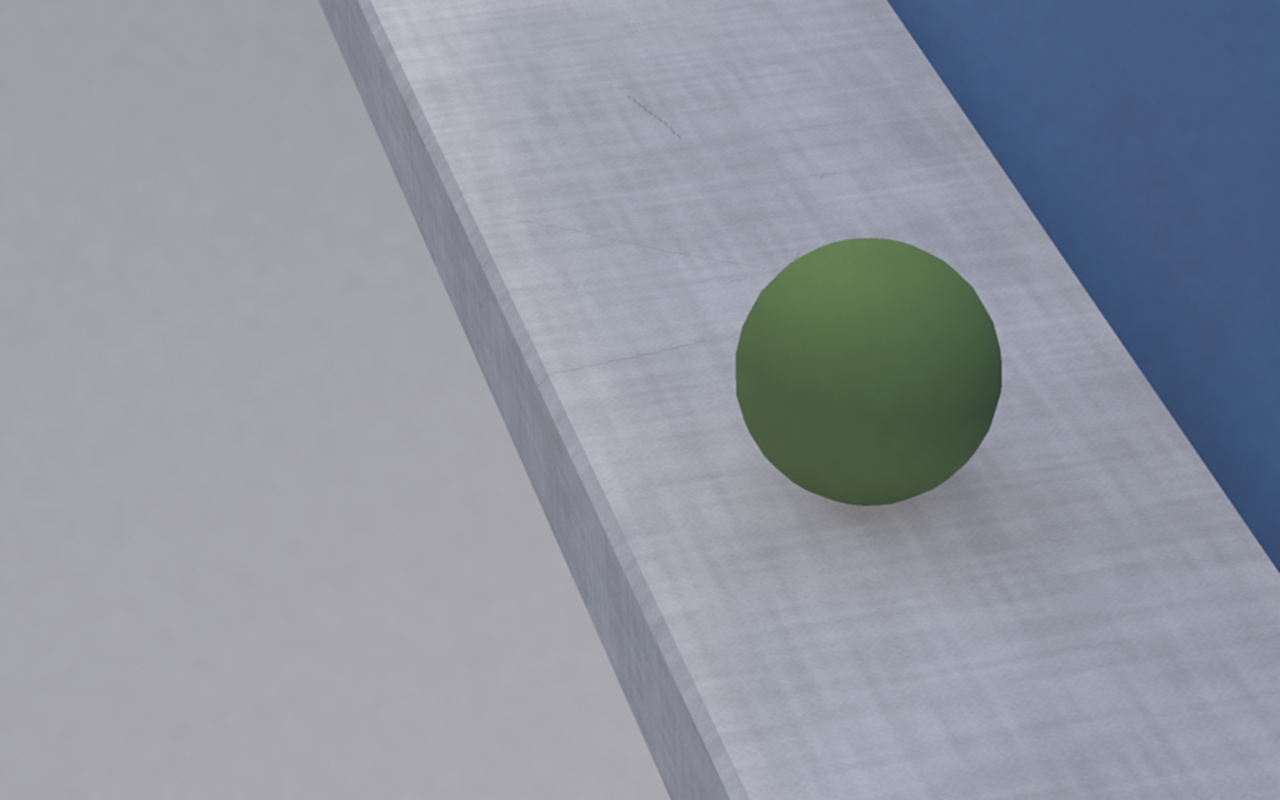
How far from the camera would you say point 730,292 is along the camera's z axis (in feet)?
2.12

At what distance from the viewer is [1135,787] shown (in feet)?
1.67

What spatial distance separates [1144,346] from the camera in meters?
0.61

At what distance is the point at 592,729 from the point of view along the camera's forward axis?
218.6 centimetres

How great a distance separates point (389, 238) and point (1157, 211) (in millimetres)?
2207

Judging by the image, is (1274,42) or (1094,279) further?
(1094,279)

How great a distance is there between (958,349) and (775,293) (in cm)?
3.1

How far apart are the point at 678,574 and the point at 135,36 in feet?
8.68

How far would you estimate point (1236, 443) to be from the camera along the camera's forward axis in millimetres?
570

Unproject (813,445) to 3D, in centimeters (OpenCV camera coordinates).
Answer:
(2.7, 0.7, 56.0)

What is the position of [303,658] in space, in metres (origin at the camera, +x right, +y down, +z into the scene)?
(-0.213, 0.163, 2.267)

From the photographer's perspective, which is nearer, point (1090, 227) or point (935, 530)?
point (935, 530)

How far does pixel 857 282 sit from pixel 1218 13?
69 mm

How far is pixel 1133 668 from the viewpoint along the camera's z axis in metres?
0.54

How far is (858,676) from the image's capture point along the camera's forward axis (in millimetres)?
537

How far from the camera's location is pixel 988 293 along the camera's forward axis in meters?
0.64

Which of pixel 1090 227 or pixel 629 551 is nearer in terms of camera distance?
pixel 629 551
